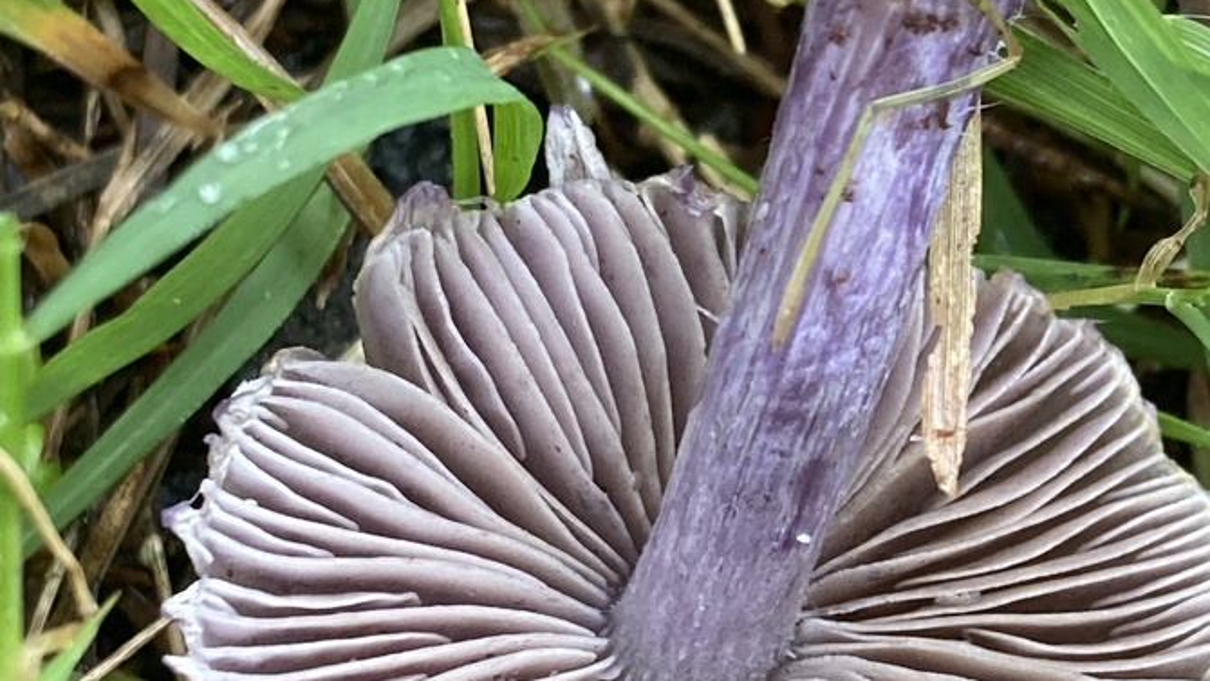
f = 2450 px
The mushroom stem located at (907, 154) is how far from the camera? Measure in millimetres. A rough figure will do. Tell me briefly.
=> The camera is separated from the mushroom stem located at (907, 154) by 92 millimetres.
